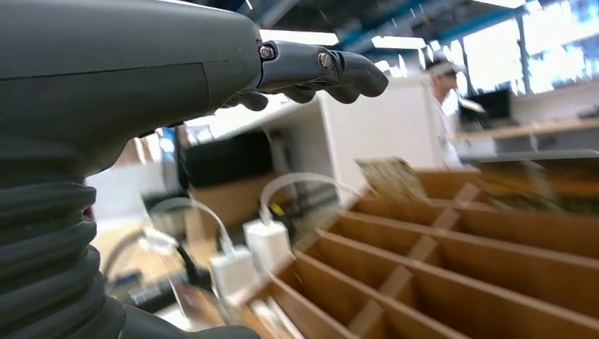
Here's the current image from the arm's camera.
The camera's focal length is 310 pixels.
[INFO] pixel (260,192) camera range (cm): 70
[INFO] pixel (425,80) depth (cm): 44
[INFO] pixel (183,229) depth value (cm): 66
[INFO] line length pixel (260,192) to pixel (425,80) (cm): 42
